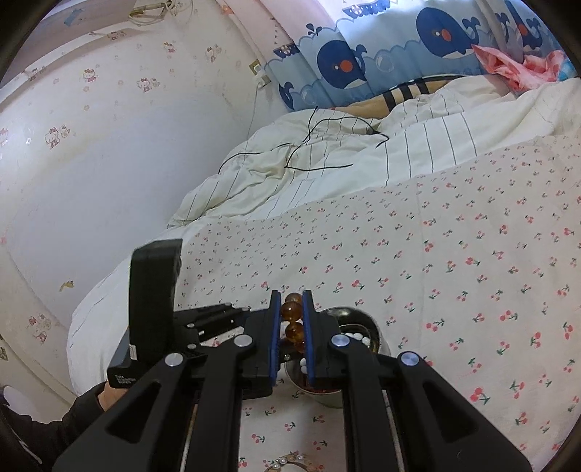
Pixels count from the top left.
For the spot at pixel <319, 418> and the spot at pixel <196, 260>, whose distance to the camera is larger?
the spot at pixel <196, 260>
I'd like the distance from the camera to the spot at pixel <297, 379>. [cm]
18.2 cm
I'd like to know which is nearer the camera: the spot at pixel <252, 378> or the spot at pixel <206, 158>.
the spot at pixel <252, 378>
